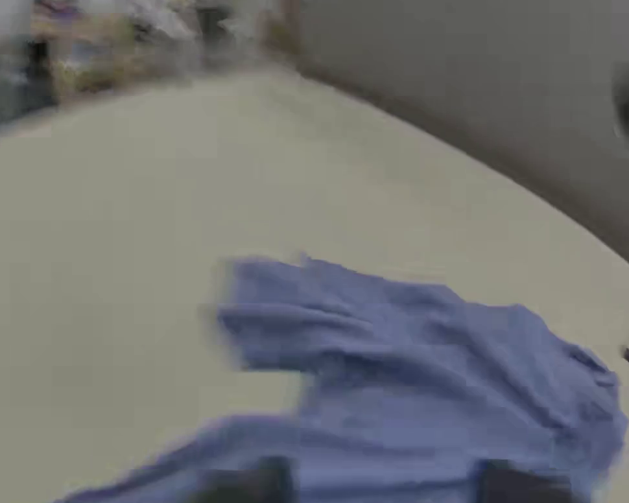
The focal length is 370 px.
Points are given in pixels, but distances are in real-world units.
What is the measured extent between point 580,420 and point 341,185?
0.471 metres

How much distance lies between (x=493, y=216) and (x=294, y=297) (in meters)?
0.393

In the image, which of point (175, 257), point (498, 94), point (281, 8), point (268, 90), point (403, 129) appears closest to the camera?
point (175, 257)

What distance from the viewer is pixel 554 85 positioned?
1.834 ft

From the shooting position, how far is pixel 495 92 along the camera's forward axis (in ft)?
2.212

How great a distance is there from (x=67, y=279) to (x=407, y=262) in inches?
16.23

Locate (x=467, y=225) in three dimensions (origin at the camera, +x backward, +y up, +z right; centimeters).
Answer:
(-53.6, 4.5, 23.3)

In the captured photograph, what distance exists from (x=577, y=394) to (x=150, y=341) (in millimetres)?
418

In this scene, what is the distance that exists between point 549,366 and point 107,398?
0.413m

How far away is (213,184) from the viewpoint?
559mm

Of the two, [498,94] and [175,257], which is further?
[498,94]

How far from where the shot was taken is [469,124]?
759 mm

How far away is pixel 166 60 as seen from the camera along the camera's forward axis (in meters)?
3.871

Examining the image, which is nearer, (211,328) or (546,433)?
(546,433)

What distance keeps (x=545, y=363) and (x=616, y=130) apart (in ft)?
1.608

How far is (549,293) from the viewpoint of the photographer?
0.422 m

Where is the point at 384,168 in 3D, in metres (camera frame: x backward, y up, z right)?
(-0.659, 0.153, 0.124)

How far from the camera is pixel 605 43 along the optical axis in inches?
17.42

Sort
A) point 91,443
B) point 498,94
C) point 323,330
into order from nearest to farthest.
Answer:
point 91,443 → point 323,330 → point 498,94

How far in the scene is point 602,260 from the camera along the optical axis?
1.668 feet

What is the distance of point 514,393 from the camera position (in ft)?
0.916

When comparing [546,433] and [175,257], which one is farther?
[175,257]

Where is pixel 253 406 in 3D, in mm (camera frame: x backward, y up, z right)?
(-279, -123, -52)
